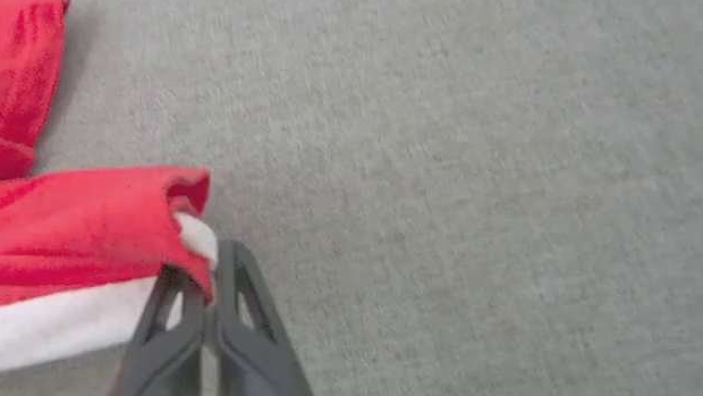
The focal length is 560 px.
Operator: Give me the depth of the spot at x=291, y=292. Answer in centimeters. Leave out the unit.
Robot: 18.4
Operator: Distance of the spot at x=426, y=382 from the lens in centimeters? Leave out the unit.
Robot: 17.1
Operator: Say the depth of the spot at x=340, y=70. Answer in centimeters. Leave out the unit.
Robot: 22.4
Operator: Does the gap between the lens and the spot at x=297, y=207 exceed 10 cm?
Robot: Yes
